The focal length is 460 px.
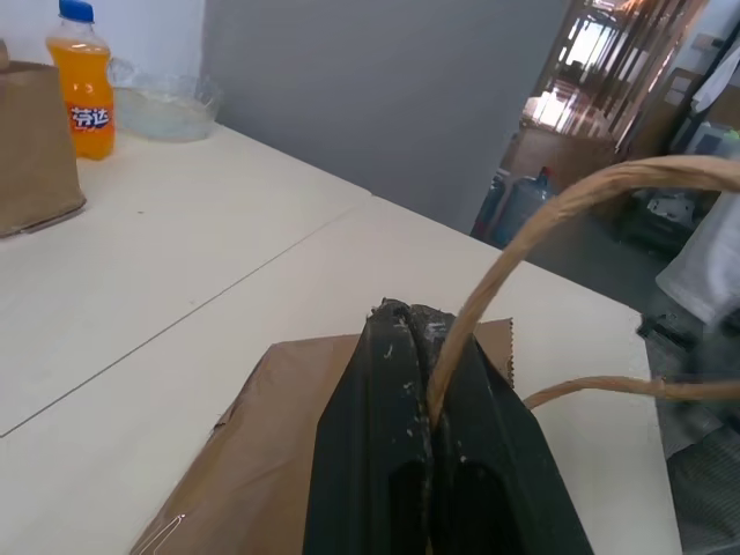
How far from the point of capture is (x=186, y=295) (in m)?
0.374

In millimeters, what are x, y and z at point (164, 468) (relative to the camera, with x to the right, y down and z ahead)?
(-115, 106, 253)

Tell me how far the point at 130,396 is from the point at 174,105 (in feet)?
1.556

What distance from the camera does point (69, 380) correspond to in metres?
0.281

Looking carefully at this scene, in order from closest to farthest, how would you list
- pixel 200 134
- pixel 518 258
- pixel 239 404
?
pixel 518 258 < pixel 239 404 < pixel 200 134

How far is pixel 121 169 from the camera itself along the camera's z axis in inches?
20.53

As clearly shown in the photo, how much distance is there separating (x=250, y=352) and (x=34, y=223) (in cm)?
23.2

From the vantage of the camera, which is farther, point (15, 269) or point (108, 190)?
point (108, 190)

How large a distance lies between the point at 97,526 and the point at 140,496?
2.2cm

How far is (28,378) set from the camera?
0.275m

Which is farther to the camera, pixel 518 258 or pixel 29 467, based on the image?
pixel 29 467

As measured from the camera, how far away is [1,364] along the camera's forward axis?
10.93 inches

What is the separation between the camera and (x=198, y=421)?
0.927 feet

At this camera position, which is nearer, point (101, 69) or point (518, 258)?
point (518, 258)

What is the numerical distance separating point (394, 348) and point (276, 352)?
0.284m

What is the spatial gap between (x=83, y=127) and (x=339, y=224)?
0.299 metres

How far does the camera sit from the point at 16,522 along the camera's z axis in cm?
21.4

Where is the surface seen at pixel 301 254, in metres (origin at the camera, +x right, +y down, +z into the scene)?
(-0.071, -0.027, 0.477)

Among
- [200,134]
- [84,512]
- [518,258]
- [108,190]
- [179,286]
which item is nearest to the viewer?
[518,258]

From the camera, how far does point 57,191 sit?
1.313 feet

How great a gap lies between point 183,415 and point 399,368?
0.257m

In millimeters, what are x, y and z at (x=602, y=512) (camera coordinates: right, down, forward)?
(160, 160, 308)

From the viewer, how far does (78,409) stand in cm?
26.7
